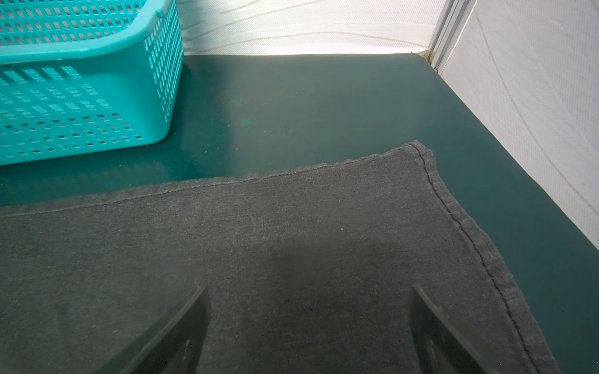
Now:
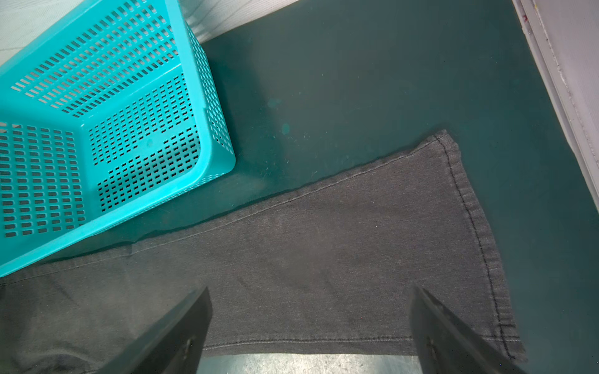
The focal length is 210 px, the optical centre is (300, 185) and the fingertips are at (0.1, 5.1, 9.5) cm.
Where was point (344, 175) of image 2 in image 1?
[305, 166]
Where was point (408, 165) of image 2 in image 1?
[382, 165]
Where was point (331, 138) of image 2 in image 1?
[294, 136]
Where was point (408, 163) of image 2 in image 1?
[382, 163]
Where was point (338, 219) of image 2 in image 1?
[288, 211]
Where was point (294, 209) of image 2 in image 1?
[226, 192]
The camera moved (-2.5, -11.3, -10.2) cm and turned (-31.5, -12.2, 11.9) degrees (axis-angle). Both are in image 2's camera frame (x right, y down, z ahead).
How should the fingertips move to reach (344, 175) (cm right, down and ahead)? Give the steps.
Same point in image 1: (305, 166)
Lens distortion: small
Corrected for the turn = (305, 166) rotated by (31.5, 12.2, -11.9) degrees = (339, 20)
Parallax in y = 20 - 175 = -155 px
Pixels from centre = 20 - 185 = -165 px
Depth = (focal length × move down - pixels from centre × move ahead) / parallax = (210 × (-11.3) - (-165) × (-10.2)) / (-155) = (-2373 - 1683) / (-155) = -4056 / (-155) = 26.2 cm
Right of the camera = (x - centre x) × depth / focal length = (344 - 300) × 26.2 / 210 = 5.5 cm
Down from the camera = (y - centre y) × depth / focal length = (175 - 185) × 26.2 / 210 = -1.2 cm
Offset = (right, down, depth) - fingertips = (5.5, -1.2, 26.2) - (0.1, 5.1, 9.5) = (5.4, -6.3, 16.7) cm
Is that point where the fingertips would close? no
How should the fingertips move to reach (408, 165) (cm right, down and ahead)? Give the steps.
Same point in image 1: (382, 165)
Lens distortion: small
Corrected for the turn = (382, 165) rotated by (31.5, 12.2, -11.9) degrees = (451, -20)
Parallax in y = -20 - 165 = -185 px
Pixels from centre = -20 - 185 = -205 px
Depth = (focal length × move down - pixels from centre × move ahead) / parallax = (210 × (-11.3) - (-205) × (-10.2)) / (-185) = (-2373 - 2091) / (-185) = -4464 / (-185) = 24.1 cm
Right of the camera ≈ 12.4 cm
Down from the camera ≈ -2.1 cm
Offset = (right, down, depth) - fingertips = (12.4, -2.1, 24.1) - (0.1, 5.1, 9.5) = (12.3, -7.2, 14.6) cm
Is that point where the fingertips would close? no
